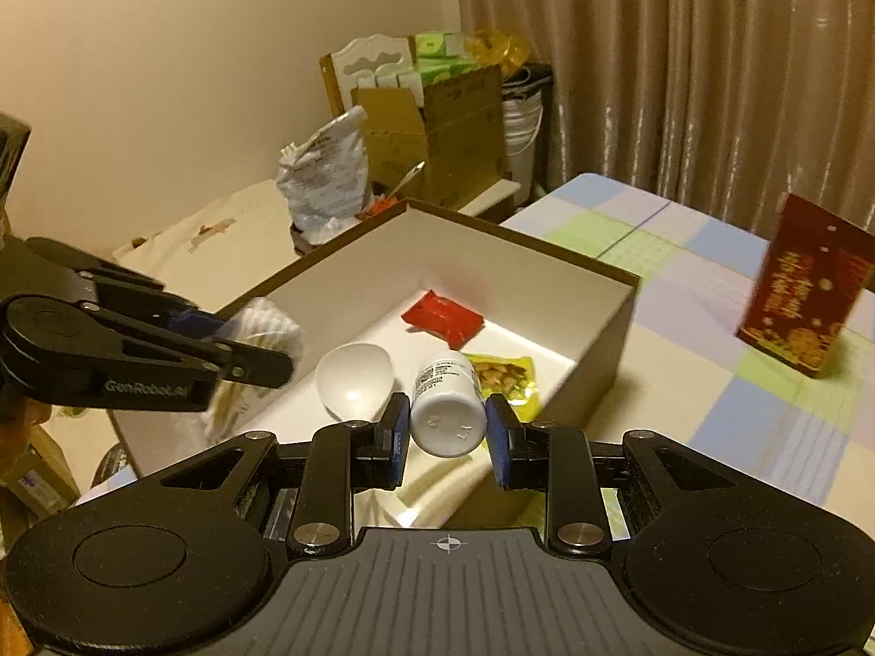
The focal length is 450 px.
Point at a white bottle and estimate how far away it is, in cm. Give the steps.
Position in the image: (447, 413)
Edges: (411, 404), (483, 404)
Size in the image = 483 − 411 = 72 px
Real size ≈ 1.9 cm
Depth = focal length × real size / size in the image = 450 × 1.9 / 72 = 11.9 cm
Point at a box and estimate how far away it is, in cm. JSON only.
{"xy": [818, 262], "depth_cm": 30.2}
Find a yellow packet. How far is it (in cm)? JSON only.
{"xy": [510, 378], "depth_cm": 39.6}
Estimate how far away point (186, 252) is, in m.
1.246
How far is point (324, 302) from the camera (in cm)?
39.0
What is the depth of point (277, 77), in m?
1.452
